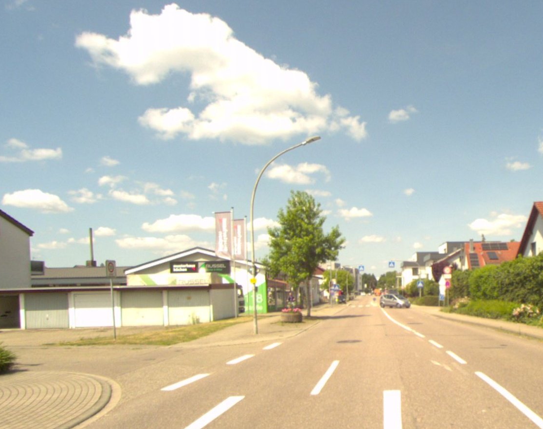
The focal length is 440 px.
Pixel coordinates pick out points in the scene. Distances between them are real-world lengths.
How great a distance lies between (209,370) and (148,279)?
26170 mm

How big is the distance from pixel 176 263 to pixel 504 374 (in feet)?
127

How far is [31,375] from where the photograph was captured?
12.2 m

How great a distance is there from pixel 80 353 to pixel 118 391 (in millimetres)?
8497

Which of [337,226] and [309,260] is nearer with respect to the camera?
[309,260]

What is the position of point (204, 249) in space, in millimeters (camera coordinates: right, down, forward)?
(-5627, 3386, 43645)

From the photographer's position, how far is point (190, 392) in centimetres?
827

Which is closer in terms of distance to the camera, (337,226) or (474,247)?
(337,226)

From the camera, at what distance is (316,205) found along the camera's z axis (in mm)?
29231

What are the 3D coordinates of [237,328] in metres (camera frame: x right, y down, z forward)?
(-1.49, 5.52, 21.88)

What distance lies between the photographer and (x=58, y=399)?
8619 millimetres

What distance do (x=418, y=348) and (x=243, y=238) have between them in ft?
73.2

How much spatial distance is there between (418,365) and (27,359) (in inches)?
500

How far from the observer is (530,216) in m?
30.4

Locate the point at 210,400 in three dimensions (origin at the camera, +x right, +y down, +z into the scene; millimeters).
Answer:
(-991, 3112, 7536)

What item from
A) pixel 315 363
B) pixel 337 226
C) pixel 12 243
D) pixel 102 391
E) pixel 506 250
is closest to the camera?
pixel 102 391

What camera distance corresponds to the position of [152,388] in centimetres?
918

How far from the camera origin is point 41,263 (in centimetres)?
4426

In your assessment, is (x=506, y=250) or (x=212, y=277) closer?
(x=212, y=277)

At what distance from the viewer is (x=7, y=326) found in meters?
33.0

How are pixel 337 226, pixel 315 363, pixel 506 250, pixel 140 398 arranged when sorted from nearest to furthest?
pixel 140 398, pixel 315 363, pixel 337 226, pixel 506 250

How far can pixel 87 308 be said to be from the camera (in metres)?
29.7

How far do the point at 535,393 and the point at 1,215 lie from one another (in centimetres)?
4294
